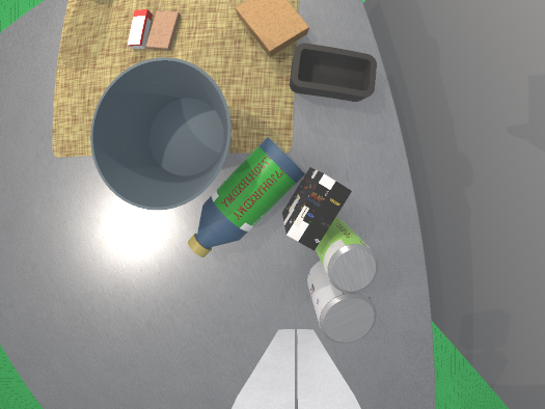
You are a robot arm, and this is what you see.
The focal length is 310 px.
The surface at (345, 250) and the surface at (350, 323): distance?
4 in.

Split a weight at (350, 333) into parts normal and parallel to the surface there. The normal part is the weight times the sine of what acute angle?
90 deg.

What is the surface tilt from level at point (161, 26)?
0 deg.

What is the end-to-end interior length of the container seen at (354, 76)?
3 in.

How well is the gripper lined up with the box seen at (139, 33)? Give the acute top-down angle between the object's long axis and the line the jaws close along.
84 deg.

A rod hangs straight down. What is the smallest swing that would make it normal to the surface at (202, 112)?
0 deg.

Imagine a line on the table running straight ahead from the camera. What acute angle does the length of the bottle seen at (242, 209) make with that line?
47 deg.

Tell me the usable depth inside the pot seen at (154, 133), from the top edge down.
4 in.

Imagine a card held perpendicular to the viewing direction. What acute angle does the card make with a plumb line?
80 deg.

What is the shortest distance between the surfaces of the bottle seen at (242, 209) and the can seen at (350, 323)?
4 in.

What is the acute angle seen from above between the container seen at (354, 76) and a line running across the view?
6 deg.

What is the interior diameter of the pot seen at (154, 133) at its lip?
6 in.

